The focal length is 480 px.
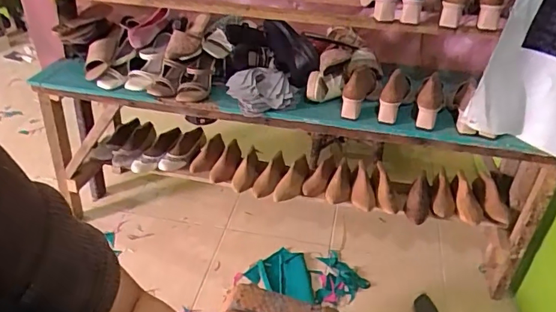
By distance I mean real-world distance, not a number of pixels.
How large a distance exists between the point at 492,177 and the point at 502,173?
0.127ft

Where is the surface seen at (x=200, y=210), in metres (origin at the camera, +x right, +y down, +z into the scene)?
(-0.295, 0.208, 1.824)

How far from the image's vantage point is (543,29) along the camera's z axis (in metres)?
1.11

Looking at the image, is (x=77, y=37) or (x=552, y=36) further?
(x=77, y=37)

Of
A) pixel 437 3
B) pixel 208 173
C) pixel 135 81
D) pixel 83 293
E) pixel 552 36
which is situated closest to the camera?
pixel 83 293

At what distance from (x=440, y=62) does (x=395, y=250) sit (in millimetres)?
678

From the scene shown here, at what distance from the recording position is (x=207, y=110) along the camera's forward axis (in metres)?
1.33

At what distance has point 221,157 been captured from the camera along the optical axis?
5.506 ft

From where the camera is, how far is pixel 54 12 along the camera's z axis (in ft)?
4.66

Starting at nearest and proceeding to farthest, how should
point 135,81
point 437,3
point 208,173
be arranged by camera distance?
point 437,3 → point 135,81 → point 208,173

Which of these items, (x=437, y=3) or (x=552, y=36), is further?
(x=437, y=3)

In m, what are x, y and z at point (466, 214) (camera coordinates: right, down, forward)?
(0.610, 0.189, 1.539)

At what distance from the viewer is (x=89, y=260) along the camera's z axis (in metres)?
0.29

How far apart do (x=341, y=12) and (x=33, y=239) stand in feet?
3.91

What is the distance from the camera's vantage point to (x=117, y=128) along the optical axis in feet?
6.02

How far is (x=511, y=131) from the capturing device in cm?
122.1

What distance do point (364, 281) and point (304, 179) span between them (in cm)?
38.7

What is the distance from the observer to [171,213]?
5.924 feet

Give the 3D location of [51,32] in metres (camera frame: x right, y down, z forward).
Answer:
(-0.669, -0.367, 1.410)

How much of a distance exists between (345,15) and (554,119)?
59.3 centimetres

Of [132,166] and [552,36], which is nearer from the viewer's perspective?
[552,36]

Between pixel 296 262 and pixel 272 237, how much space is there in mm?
144

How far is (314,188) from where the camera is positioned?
1.59 meters
